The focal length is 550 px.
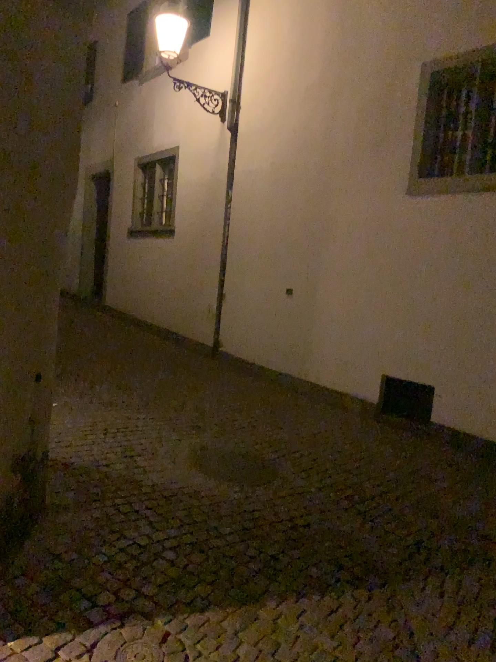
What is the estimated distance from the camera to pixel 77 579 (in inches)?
105

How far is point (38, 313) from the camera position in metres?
2.92

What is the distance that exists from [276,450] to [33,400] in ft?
7.93

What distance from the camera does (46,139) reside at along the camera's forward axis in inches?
110

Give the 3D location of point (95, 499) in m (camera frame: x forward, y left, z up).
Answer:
(3.49, 0.96, -1.11)

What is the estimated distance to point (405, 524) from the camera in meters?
3.65

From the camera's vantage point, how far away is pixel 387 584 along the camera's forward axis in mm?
2975

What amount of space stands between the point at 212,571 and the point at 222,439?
2054 millimetres

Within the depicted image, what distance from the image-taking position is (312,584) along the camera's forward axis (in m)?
2.89

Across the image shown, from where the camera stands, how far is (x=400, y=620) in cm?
268

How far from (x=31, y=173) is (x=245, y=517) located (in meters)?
2.39

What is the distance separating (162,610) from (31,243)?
188 cm

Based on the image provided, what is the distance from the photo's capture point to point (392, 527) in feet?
11.9

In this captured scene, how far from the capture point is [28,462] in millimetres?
3027

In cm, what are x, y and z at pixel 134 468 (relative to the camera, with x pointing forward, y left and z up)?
(406, 83, -106)

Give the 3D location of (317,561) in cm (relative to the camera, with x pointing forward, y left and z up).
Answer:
(312, -40, -134)

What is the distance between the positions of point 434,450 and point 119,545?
10.1 feet
